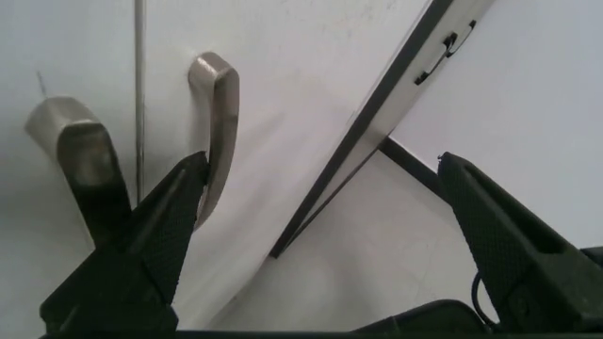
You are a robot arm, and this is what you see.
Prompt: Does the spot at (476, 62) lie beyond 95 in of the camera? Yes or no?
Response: No.

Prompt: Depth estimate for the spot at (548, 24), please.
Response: Around 33.0 in.

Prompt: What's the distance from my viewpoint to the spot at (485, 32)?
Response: It's 36.4 in away.

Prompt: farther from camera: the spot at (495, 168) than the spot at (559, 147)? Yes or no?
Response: Yes.

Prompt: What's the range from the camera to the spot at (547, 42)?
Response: 33.9 in, roughly.

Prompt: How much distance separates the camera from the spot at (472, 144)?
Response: Its depth is about 43.7 in.

